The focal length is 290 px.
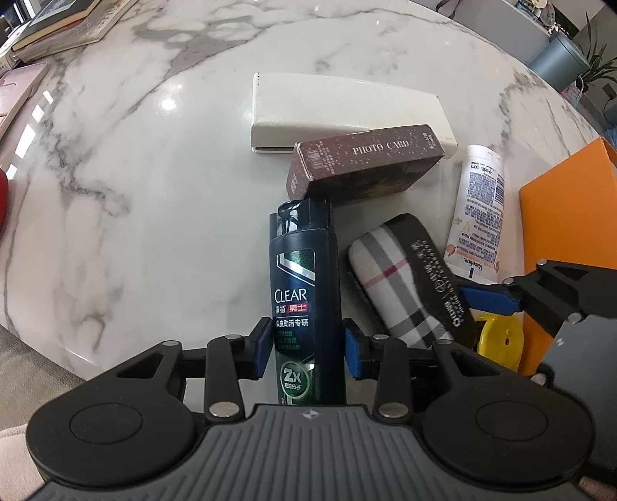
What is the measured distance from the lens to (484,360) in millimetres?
77

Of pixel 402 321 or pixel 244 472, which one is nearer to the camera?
pixel 244 472

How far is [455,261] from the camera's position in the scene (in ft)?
0.637

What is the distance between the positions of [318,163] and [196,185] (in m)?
0.095

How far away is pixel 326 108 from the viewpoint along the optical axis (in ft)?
0.582

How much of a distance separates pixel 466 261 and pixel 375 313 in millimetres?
89

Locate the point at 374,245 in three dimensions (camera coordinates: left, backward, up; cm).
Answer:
(-3.9, -17.0, 0.7)

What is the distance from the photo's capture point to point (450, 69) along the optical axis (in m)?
0.265

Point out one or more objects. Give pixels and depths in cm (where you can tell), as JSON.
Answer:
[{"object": "yellow tape measure", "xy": [501, 339], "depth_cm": 17.4}, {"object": "long cream box", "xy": [339, 108], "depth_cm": 17.9}, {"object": "dark CLEAR shampoo bottle", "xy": [304, 292]}, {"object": "white marble table", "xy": [115, 192], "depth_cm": 17.3}, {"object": "Vaseline tube", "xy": [480, 208], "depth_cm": 19.4}, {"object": "brown PHOTO CARD box", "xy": [366, 165], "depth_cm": 14.1}]

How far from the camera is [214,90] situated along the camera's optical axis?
0.205 meters

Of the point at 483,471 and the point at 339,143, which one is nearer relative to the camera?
the point at 483,471

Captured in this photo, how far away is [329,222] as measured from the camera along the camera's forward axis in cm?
14.8

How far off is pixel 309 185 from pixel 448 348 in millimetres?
97

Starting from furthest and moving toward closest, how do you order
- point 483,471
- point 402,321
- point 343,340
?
1. point 402,321
2. point 343,340
3. point 483,471

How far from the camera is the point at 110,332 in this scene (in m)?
0.153

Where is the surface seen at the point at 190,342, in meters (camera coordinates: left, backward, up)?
(0.073, -0.162, -0.053)

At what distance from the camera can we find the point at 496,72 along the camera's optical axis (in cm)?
29.2

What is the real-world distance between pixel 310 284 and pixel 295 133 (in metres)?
0.103
